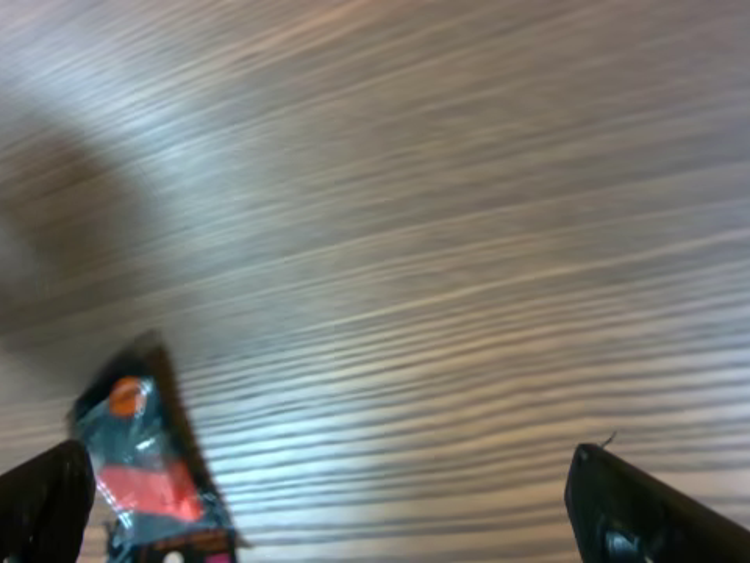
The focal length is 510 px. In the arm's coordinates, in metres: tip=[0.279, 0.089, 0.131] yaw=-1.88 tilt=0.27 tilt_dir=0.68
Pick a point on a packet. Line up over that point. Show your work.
Packet: at (172, 526)
Spot straight below the gripper: (403, 270)
Gap right in the picture ≈ -0.127 m
Gap up in the picture ≈ -0.160 m
Picture right, in the arm's axes = (cos(yaw), sin(yaw)) = (cos(-1.88), sin(-1.88)) = (-0.304, -0.953)
Picture up, in the arm's axes = (-sin(yaw), cos(yaw)) = (0.953, -0.304)
Move = gap right * picture right + gap up * picture up = -0.127 * (-0.304, -0.953) + (-0.160) * (0.953, -0.304) = (-0.114, 0.170) m
Target = tip + move = (0.279, 0.089) + (-0.114, 0.170) = (0.165, 0.259) m
Length of the move = sqrt((-0.114)^2 + 0.170^2) = 0.205 m
Lined up to begin with (within 0.02 m)? 0.205 >= 0.02, so no
